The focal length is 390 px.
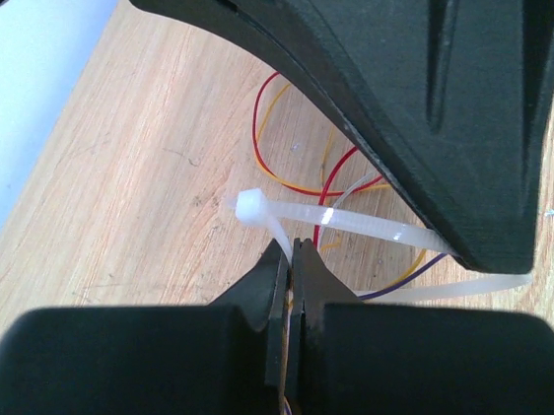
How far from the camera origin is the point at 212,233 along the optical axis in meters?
0.29

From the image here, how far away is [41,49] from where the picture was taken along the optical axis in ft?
1.92

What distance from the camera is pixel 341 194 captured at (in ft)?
0.78

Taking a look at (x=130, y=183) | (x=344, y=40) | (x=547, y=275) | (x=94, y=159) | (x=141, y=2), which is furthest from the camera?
(x=94, y=159)

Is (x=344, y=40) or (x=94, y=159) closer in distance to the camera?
(x=344, y=40)

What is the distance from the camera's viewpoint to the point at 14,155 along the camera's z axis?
55.5cm

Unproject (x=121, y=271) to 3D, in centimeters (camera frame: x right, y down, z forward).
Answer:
(-13.0, 5.4, 32.7)

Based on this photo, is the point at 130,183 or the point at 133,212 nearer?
the point at 133,212

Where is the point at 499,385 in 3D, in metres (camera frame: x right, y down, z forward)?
(0.017, 0.014, 0.029)

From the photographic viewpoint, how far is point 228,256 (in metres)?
0.27

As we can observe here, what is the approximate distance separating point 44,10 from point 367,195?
61.7cm

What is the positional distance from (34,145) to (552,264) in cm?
64.3

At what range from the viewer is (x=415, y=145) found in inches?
3.06

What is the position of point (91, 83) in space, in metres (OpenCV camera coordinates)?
(-0.259, -0.173, 0.542)

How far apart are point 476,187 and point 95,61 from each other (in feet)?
2.02

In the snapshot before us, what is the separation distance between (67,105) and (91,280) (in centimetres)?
32.5

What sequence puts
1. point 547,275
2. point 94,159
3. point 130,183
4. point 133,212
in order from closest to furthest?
point 547,275 < point 133,212 < point 130,183 < point 94,159

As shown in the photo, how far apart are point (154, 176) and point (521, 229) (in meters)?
0.33

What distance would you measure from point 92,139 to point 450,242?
0.47 metres

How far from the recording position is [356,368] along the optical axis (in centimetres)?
3.0

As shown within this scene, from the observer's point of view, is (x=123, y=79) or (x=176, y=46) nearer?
(x=176, y=46)

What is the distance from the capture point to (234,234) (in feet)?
0.90

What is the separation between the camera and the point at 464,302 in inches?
6.91
